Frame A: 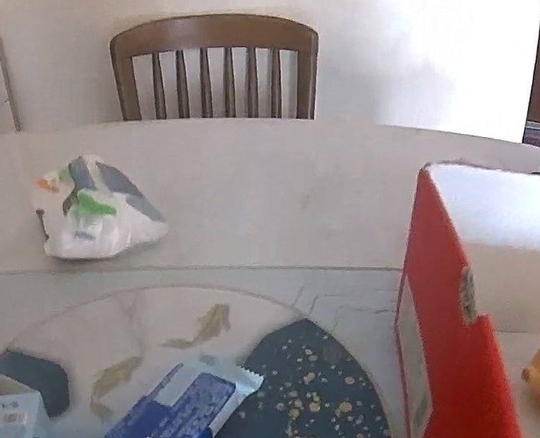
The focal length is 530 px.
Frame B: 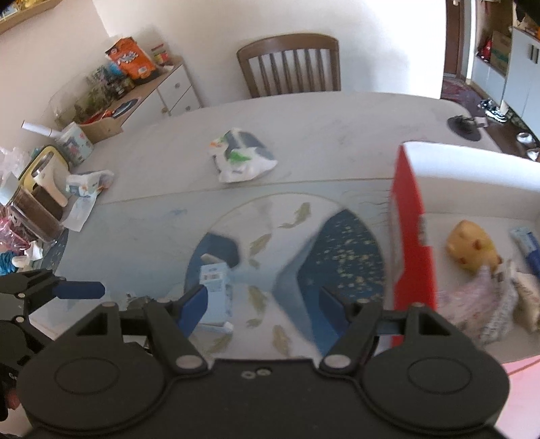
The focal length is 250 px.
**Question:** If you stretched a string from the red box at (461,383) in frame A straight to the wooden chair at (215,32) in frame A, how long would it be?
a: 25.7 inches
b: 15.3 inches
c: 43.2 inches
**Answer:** c

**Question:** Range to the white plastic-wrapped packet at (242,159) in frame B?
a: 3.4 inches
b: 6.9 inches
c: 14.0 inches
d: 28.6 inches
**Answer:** c

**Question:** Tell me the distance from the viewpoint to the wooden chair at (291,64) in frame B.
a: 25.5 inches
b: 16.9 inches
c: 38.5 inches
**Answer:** c

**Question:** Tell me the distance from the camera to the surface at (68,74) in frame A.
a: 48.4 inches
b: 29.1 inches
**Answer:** a

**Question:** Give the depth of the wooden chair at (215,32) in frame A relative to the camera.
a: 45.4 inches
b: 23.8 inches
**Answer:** a

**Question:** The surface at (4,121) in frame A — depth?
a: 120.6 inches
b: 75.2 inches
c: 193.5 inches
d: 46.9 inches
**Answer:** d

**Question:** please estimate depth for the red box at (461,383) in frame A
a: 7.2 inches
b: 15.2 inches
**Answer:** a

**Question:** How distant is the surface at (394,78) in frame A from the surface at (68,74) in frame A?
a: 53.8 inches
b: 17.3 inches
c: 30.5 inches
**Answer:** c

